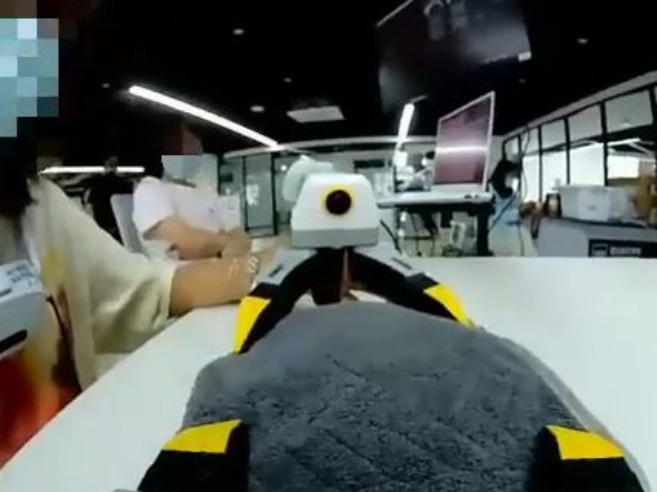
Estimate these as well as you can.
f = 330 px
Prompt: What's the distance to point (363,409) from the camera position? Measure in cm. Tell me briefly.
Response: The range from the camera to point (363,409) is 9.9 cm.

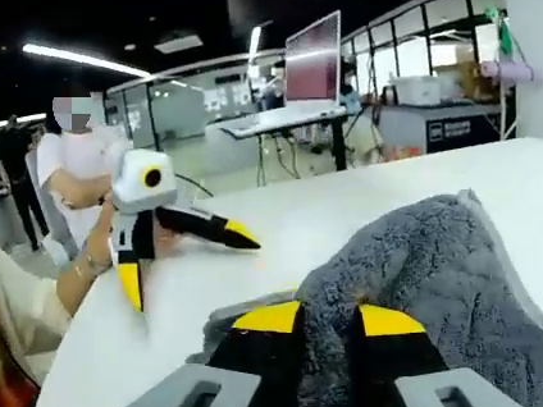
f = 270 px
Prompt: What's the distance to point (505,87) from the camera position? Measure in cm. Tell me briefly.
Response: The range from the camera to point (505,87) is 143.1 cm.

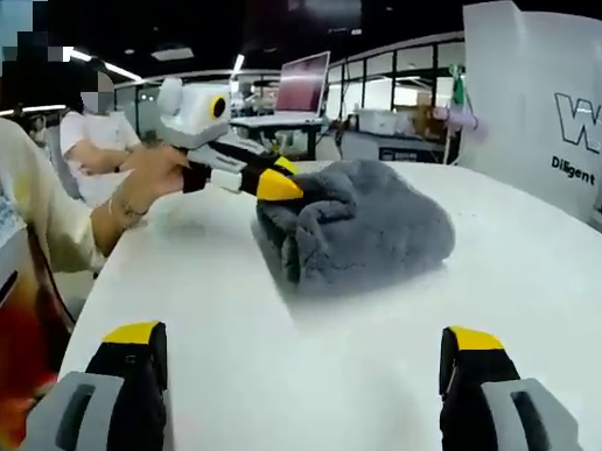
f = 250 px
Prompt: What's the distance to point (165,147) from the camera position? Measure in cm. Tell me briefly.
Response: The range from the camera to point (165,147) is 24.7 cm.

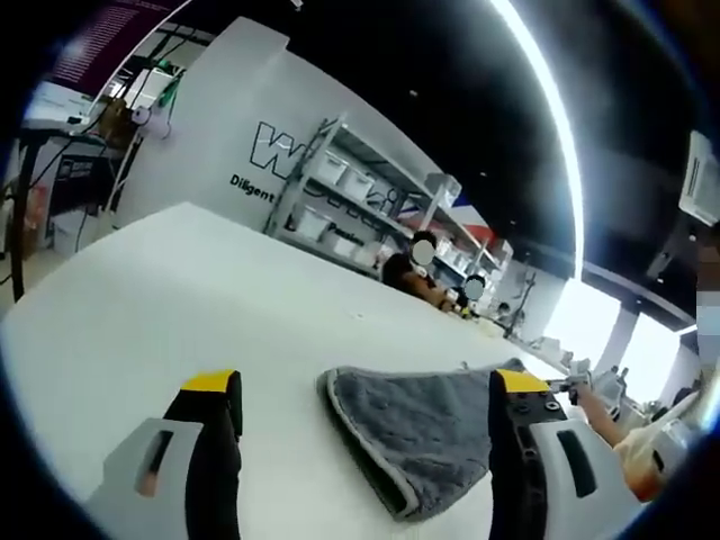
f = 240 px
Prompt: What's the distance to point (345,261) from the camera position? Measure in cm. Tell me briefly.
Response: The range from the camera to point (345,261) is 243.9 cm.

